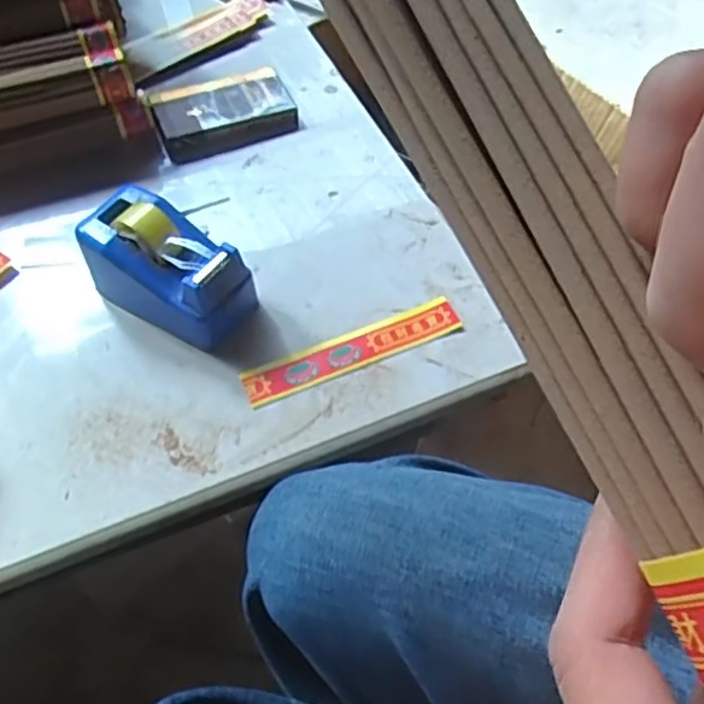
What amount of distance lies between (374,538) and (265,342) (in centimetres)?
16.4

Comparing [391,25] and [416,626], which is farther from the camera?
[416,626]

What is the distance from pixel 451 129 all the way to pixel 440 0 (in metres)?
0.03

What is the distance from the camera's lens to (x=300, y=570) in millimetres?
345

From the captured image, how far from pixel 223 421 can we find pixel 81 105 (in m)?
0.26

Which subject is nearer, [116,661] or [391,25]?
[391,25]

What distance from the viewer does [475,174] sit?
0.438 ft

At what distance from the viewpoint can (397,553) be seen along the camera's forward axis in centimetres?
34.2

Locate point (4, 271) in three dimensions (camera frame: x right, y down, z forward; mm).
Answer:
(-223, -52, 464)

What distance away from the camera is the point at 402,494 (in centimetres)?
35.9

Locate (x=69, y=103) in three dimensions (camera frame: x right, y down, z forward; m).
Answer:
(-0.194, -0.171, 0.497)

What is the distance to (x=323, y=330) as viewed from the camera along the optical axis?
437mm

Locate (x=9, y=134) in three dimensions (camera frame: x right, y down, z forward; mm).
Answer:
(-240, -152, 505)

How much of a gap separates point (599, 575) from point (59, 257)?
42.3 cm

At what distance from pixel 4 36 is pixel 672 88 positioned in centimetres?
54.5

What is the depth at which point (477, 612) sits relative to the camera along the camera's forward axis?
32.7 cm

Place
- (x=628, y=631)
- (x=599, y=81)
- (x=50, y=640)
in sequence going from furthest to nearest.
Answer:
1. (x=599, y=81)
2. (x=50, y=640)
3. (x=628, y=631)

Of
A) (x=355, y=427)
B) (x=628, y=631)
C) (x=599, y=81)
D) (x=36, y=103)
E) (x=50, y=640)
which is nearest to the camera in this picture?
(x=628, y=631)

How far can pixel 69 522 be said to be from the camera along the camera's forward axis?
37.1 centimetres

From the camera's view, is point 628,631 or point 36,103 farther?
point 36,103

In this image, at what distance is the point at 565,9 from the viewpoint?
4.649 ft

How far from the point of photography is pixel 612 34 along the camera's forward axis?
1.40 meters

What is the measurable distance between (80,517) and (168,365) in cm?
9.9
